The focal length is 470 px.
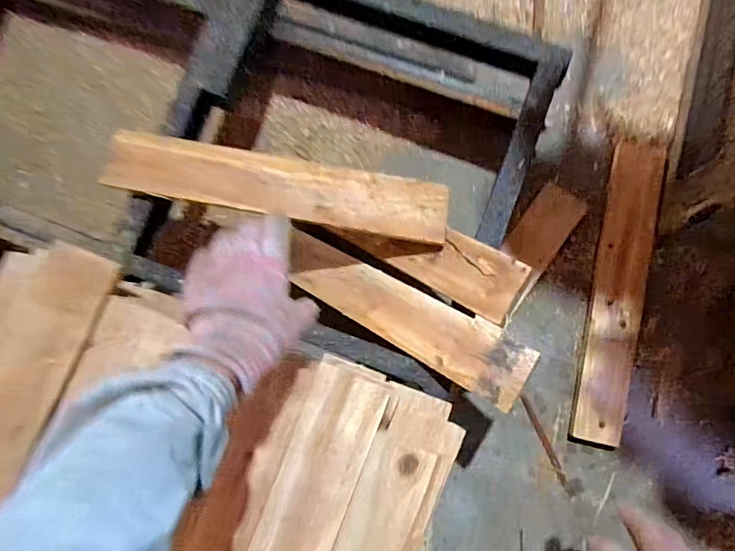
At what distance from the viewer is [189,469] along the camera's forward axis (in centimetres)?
30.5

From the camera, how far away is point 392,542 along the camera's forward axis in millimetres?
470

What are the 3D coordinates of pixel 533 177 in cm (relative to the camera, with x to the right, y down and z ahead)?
(29.0, -16.7, 81.3)

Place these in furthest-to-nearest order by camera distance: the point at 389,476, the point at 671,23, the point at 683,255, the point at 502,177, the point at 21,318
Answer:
the point at 671,23 > the point at 683,255 > the point at 502,177 > the point at 21,318 > the point at 389,476

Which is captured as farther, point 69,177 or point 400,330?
point 69,177

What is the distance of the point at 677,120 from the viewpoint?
2.668 feet

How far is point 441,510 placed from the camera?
2.464 feet

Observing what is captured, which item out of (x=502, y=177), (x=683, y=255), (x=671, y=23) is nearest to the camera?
(x=502, y=177)

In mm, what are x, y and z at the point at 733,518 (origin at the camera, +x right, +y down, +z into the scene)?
(594, 395, 704)

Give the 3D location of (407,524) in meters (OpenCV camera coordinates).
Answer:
(0.042, 0.258, 0.469)

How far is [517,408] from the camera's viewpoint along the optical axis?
0.761 metres

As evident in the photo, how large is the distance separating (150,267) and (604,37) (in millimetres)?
862

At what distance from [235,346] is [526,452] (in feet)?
1.910

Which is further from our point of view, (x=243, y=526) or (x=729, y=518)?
(x=729, y=518)

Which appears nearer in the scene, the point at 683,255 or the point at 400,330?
the point at 400,330

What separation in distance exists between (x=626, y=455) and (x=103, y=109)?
1.116 metres

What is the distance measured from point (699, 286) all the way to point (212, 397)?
78.4cm

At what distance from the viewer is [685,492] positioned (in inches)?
28.34

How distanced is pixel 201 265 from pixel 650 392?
0.721 m

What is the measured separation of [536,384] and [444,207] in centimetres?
35.3

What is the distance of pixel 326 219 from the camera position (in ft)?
2.135

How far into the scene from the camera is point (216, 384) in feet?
1.131

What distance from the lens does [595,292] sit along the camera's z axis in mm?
768
